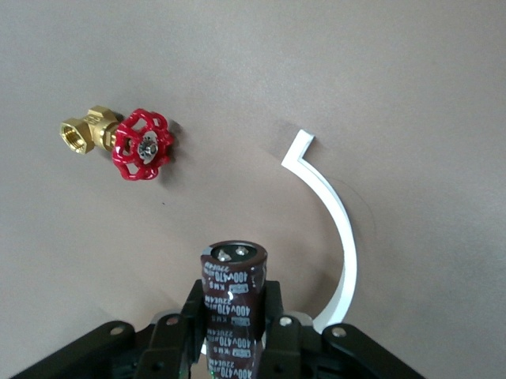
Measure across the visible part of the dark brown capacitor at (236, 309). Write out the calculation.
Real span: about 2.5 cm
Edges: (206, 309), (263, 309)
Apparent span = 263 - 206 = 57 px
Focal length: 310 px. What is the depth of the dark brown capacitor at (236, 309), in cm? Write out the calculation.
Depth = focal length * real span / apparent span = 310 * 2.5 / 57 = 13.6 cm
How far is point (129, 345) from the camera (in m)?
0.108
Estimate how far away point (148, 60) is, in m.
0.233
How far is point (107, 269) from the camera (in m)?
0.270
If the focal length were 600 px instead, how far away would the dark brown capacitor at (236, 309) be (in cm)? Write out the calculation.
Depth = focal length * real span / apparent span = 600 * 2.5 / 57 = 26.3 cm
